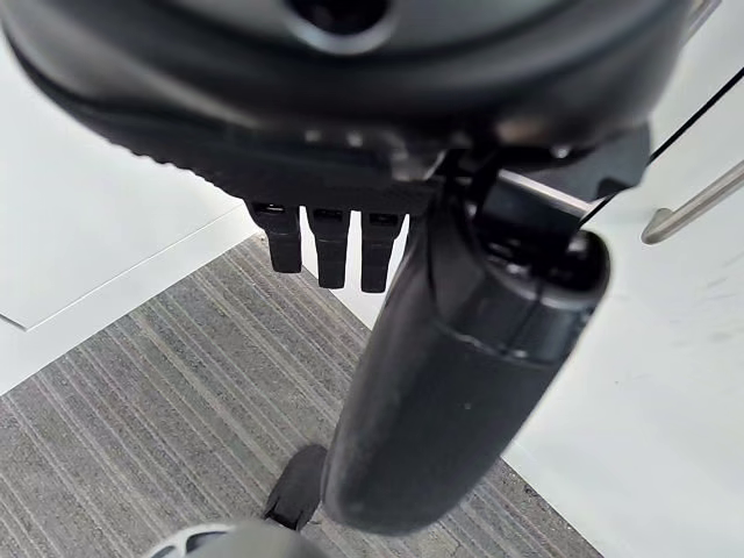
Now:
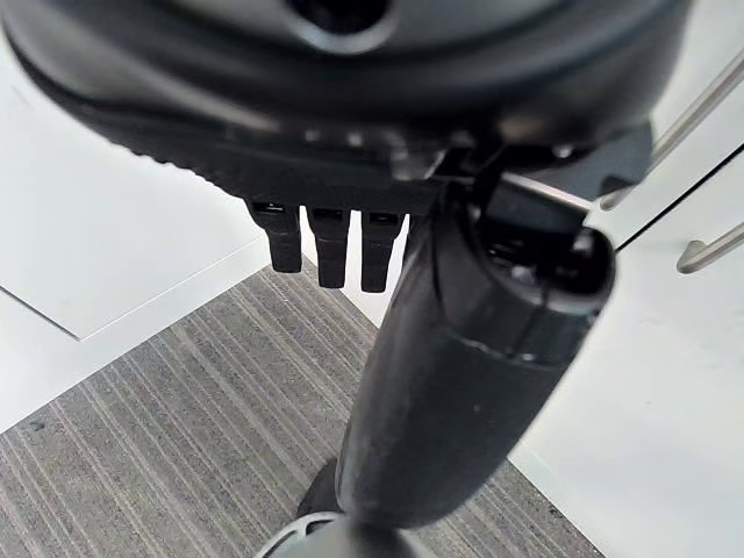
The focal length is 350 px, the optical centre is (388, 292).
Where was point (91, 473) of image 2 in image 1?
[48, 469]
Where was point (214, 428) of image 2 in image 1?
[178, 419]
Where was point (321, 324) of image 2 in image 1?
[291, 309]
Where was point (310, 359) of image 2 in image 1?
[281, 346]
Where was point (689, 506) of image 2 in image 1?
[658, 484]
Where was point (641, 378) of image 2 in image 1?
[607, 357]
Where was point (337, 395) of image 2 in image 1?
[309, 382]
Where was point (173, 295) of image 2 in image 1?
[129, 281]
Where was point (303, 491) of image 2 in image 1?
[274, 480]
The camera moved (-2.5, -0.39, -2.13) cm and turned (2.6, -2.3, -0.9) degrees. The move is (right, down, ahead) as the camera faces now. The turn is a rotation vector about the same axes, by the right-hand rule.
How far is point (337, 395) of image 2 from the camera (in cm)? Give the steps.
Same point in image 1: (309, 382)
Lens distortion: small
Corrected for the turn = (309, 382) rotated by (-2.6, 2.3, 0.9) degrees = (321, 397)
Shift in x = 321 - 337 = -16 px
Pixels from centre = 321 - 388 = -67 px
Depth = (focal length × move right - pixels from centre × move ahead) / shift = (350 × (-2.5) - (-67) × (-2.13)) / (-16) = (-875 - 142.71) / (-16) = -1017.71 / (-16) = 63.6 cm
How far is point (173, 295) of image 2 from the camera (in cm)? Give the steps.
Same point in image 1: (129, 281)
Lens distortion: small
Corrected for the turn = (129, 281) rotated by (-2.6, 2.3, 0.9) degrees = (150, 293)
Shift in x = 150 - 173 = -23 px
Pixels from centre = 150 - 388 = -238 px
Depth = (focal length × move right - pixels from centre × move ahead) / shift = (350 × (-2.5) - (-238) × (-2.13)) / (-23) = (-875 - 506.94) / (-23) = -1381.94 / (-23) = 60.1 cm
